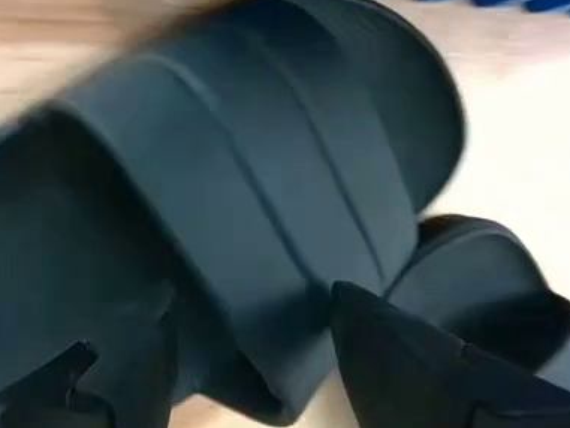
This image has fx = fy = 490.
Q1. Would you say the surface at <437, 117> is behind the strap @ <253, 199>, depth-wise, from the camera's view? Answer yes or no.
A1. Yes

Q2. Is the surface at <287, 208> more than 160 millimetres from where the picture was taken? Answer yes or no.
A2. No

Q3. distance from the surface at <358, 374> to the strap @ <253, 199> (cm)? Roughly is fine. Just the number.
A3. 4

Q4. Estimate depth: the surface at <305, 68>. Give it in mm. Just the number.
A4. 116

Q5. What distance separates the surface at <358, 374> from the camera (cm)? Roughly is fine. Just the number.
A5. 9

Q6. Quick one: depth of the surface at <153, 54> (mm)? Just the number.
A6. 106

